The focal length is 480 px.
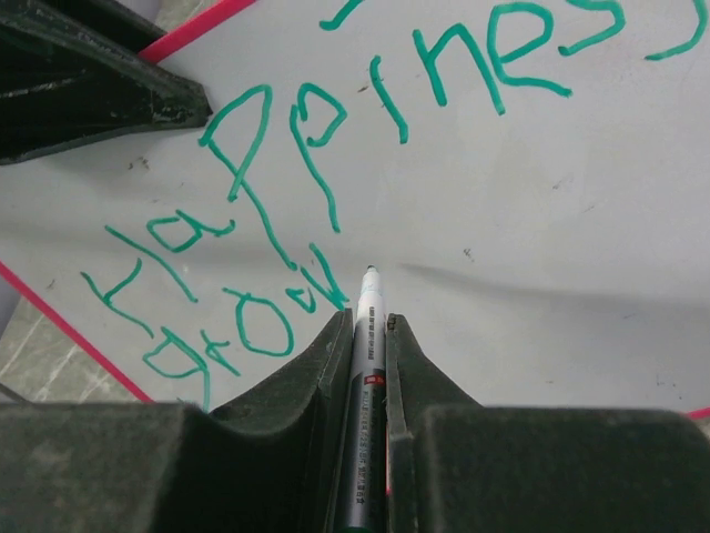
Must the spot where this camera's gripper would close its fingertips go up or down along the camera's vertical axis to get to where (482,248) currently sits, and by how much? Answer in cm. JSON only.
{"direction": "up", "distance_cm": 2.6}

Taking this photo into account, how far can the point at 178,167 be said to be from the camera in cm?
19.8

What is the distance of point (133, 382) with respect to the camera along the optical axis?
0.276 m

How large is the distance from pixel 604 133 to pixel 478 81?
50 millimetres

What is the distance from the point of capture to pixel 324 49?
0.545ft

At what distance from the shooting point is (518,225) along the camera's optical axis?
19.2 centimetres

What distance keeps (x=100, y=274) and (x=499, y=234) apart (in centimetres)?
18.5

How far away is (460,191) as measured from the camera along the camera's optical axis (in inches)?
7.38

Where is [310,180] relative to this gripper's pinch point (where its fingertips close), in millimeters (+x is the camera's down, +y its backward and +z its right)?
(-52, -45, -23)

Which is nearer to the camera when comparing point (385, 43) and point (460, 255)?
point (385, 43)

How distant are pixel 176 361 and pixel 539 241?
0.637 feet

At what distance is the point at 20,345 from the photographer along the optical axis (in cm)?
57.9

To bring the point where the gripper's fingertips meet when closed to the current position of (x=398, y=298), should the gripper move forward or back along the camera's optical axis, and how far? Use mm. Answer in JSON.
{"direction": "forward", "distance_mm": 71}

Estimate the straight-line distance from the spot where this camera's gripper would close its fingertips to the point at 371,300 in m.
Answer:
0.012

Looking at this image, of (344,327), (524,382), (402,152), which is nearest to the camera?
(344,327)

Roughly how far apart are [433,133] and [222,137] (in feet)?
0.265

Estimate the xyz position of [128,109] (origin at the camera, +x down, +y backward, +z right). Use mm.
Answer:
(-56, -176, -80)

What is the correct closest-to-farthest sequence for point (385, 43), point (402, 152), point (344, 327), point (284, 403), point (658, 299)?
point (284, 403)
point (344, 327)
point (385, 43)
point (402, 152)
point (658, 299)

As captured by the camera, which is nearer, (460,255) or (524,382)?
(460,255)

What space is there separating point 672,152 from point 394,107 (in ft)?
0.341

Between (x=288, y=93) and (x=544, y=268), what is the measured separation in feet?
0.412

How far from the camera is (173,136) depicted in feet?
0.627

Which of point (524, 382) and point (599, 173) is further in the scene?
point (524, 382)

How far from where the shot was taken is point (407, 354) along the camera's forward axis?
108 millimetres

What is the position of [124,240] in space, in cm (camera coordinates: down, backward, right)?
(-1.2, -22.2, -10.3)

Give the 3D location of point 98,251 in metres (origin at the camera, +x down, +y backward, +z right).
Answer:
(-0.007, -0.228, -0.117)

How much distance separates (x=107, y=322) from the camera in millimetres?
252
